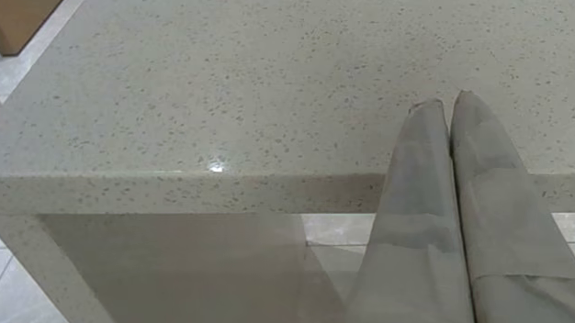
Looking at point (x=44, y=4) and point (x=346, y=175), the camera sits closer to point (x=346, y=175).
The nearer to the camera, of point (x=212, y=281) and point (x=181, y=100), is point (x=181, y=100).
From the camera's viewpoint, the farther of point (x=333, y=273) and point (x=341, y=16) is point (x=333, y=273).
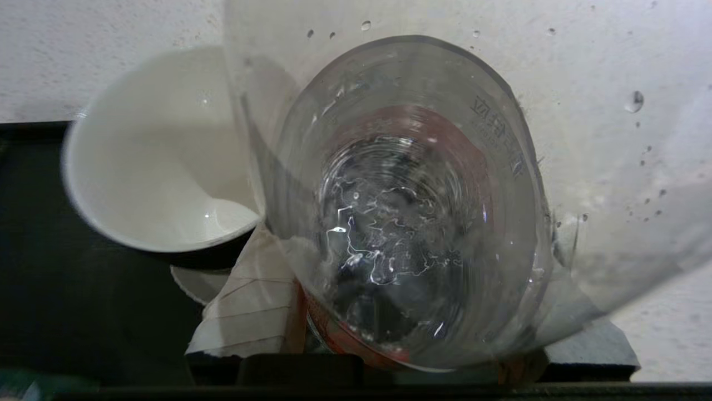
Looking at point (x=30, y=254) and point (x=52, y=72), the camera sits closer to point (x=30, y=254).
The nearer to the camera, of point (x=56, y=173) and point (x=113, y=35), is point (x=56, y=173).
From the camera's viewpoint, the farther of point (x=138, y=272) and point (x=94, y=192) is point (x=138, y=272).
